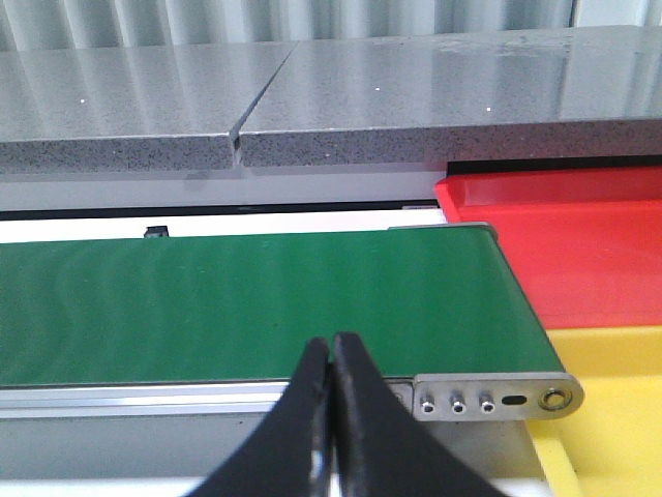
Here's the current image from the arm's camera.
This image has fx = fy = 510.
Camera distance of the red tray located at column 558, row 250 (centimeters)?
47.4
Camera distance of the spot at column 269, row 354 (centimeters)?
27.0
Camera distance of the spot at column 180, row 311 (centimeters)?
30.6
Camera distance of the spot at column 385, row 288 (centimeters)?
31.6
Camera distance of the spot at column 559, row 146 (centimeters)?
50.9
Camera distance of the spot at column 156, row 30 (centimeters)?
106.9
